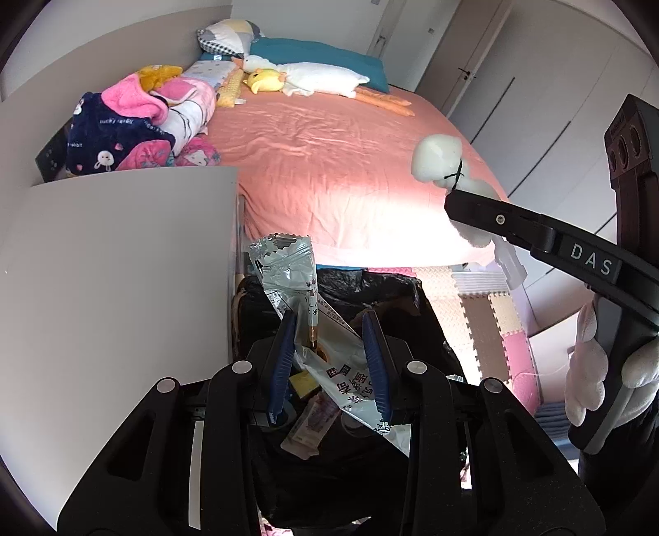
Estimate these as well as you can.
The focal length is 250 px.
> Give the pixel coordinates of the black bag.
(370, 285)
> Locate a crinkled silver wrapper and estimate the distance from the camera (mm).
(284, 268), 134 mm
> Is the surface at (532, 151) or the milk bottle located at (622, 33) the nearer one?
not in the image
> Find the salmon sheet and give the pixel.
(329, 164)
